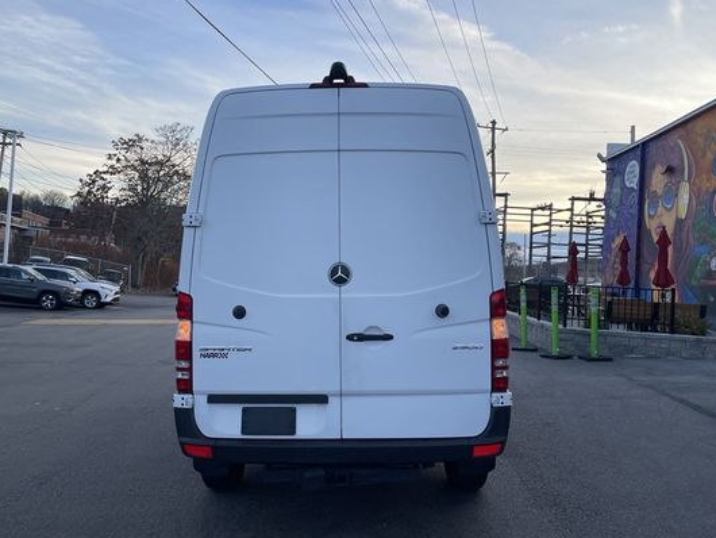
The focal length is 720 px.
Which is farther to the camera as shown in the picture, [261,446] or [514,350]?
[514,350]

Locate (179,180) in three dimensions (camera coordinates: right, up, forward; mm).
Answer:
(-12507, 6182, 49672)

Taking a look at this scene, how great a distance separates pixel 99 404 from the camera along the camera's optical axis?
8.56 m

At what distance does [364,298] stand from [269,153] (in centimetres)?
104

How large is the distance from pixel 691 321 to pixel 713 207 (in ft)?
23.0

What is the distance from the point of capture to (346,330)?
4105mm

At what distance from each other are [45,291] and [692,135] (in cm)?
2240

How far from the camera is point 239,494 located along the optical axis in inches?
206

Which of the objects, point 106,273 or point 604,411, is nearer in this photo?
point 604,411

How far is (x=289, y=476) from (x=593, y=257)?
4165 cm

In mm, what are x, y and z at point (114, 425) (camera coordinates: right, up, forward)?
(-2560, -1636, 7480)

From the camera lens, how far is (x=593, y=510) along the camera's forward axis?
4.96 metres

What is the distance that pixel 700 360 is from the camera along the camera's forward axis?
12.7 metres

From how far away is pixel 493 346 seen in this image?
4.13 meters

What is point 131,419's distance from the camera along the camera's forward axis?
7.75 m

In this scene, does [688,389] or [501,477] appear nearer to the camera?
[501,477]

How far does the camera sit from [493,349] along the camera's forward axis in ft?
13.5

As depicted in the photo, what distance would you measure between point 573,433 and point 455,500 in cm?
255

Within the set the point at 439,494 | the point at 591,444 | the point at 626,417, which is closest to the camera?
the point at 439,494

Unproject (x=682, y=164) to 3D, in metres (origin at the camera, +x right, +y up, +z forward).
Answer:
(9.80, 3.16, 21.75)

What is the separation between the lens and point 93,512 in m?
4.81

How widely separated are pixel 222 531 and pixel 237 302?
1.50 m

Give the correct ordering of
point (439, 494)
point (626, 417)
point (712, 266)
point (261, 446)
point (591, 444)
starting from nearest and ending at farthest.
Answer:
point (261, 446)
point (439, 494)
point (591, 444)
point (626, 417)
point (712, 266)
